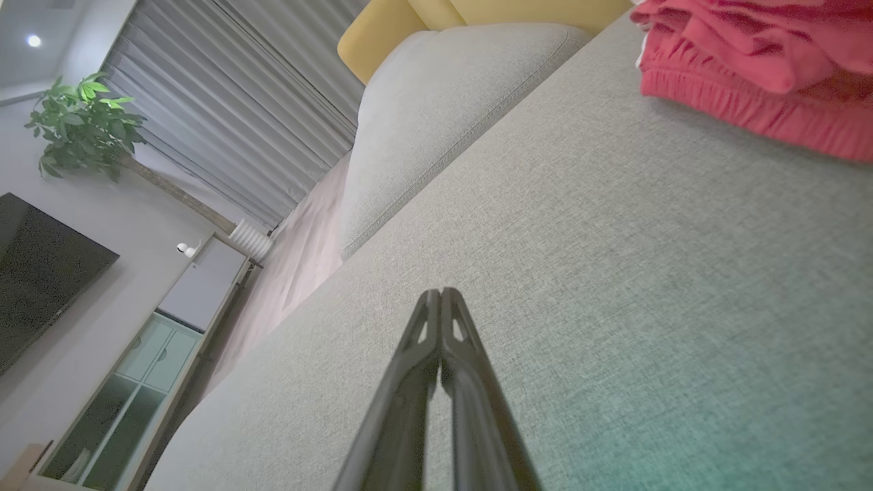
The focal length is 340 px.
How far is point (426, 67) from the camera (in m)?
0.869
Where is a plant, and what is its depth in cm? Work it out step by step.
Location: (84, 123)
Opposite edges: (78, 83), (91, 171)
Span in the image = √((91 − 78)² + (171 − 83)²) = 89 px
Actual span ≈ 65.1 cm
Depth = focal length × actual span / span in the image = 340 × 65.1 / 89 = 248.7 cm
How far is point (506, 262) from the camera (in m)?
0.194
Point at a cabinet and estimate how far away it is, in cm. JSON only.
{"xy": [164, 341], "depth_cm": 198.8}
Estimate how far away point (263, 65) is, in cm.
304.0
